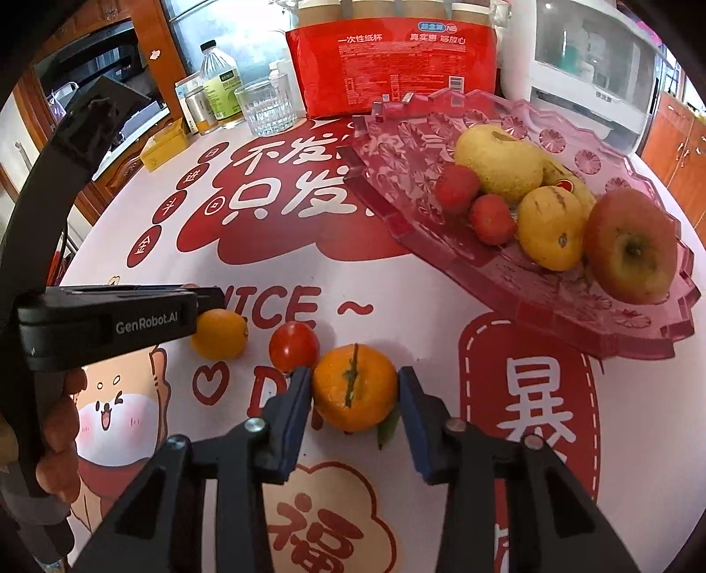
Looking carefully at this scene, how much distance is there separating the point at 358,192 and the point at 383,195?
0.036ft

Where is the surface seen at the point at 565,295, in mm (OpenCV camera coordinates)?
(131, -5, 129)

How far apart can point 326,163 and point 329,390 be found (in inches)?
9.15

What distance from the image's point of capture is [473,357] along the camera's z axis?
0.14 m

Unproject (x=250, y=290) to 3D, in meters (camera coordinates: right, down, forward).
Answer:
(-0.073, -0.009, 0.179)

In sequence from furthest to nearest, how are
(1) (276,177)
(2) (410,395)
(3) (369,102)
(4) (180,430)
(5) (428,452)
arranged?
(3) (369,102)
(1) (276,177)
(4) (180,430)
(2) (410,395)
(5) (428,452)

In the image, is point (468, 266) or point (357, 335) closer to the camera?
point (468, 266)

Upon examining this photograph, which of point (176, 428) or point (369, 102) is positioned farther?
point (369, 102)

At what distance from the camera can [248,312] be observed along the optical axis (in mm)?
170

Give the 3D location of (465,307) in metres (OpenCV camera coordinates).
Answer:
(0.066, 0.002, 0.151)

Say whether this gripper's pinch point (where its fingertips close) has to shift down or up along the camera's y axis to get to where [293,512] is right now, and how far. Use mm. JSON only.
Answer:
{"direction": "down", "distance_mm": 71}

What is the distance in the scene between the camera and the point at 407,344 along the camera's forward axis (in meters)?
0.14

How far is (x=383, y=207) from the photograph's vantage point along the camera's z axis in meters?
0.11

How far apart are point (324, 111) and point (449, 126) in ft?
0.66

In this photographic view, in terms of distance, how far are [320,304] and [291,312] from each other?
0.76 inches

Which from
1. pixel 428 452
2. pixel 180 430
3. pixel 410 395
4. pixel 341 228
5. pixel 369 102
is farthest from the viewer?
pixel 369 102

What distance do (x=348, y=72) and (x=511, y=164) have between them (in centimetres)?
25.7

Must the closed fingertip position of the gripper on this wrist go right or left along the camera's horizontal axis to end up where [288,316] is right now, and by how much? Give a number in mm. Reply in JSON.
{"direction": "left", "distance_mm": 42}

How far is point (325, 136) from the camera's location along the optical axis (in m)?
0.29

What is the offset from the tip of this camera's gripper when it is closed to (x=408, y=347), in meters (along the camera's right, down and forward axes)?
(0.029, -0.012, 0.014)

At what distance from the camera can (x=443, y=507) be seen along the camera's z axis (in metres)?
0.10

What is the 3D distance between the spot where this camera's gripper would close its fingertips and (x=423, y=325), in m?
0.05

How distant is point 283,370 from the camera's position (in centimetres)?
13.2

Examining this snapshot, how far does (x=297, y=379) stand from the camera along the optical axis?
10.3 cm

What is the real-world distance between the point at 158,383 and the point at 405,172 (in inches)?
9.12

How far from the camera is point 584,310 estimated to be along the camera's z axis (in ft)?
0.35

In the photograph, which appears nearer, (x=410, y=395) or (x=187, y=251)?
(x=410, y=395)
